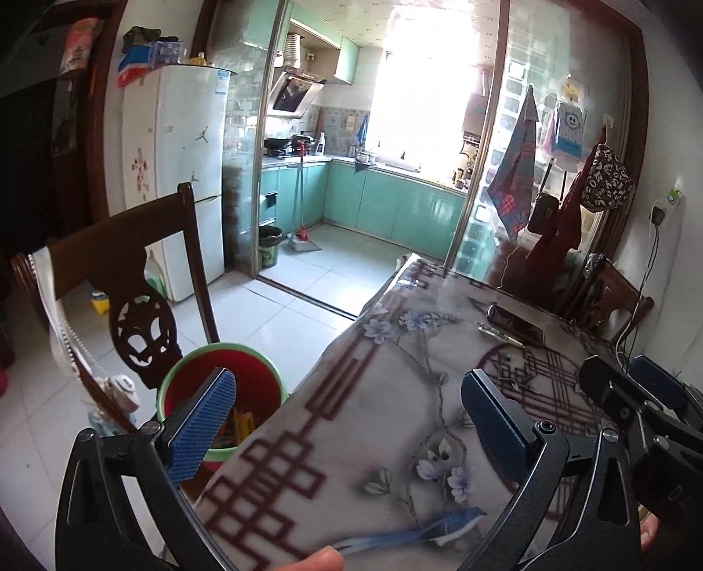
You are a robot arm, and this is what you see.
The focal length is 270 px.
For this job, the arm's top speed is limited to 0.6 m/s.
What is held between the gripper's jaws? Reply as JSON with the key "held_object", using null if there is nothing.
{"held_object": null}

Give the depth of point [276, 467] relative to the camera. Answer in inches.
About 10.2 inches.

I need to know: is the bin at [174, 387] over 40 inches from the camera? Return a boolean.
False

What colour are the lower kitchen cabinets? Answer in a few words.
Turquoise green

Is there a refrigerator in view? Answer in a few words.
Yes, there is.

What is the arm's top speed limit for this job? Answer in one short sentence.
The arm's top speed limit is 0.6 m/s.

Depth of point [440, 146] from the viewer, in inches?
Estimated at 102.0 inches.

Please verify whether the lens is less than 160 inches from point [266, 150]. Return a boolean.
True

